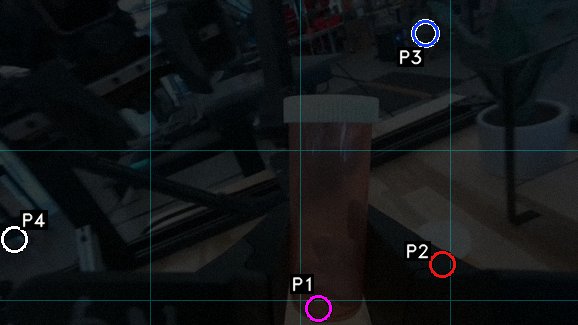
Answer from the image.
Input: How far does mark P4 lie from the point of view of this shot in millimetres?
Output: 3160 millimeters
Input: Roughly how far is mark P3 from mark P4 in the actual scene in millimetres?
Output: 6073 millimeters
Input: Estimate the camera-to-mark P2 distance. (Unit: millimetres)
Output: 61 millimeters
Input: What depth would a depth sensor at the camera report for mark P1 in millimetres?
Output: 82 millimeters
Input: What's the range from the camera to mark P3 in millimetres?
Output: 4615 millimeters
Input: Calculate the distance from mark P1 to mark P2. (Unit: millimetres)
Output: 38 millimeters
